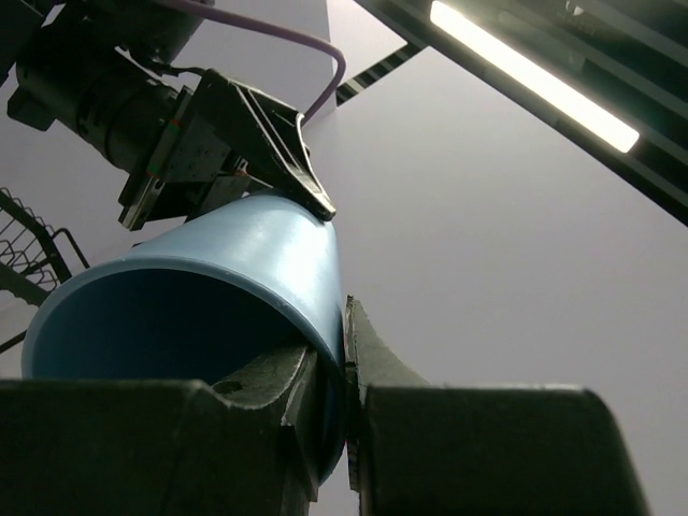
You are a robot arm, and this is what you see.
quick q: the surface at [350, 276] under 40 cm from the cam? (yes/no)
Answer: no
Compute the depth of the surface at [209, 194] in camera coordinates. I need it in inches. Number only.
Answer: 10.2
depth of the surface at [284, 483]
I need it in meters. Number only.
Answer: 0.064
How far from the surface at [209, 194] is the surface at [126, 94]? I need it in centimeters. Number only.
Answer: 7.0
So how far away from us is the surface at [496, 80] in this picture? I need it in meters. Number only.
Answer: 2.021
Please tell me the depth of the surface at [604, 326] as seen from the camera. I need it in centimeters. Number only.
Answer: 69.2
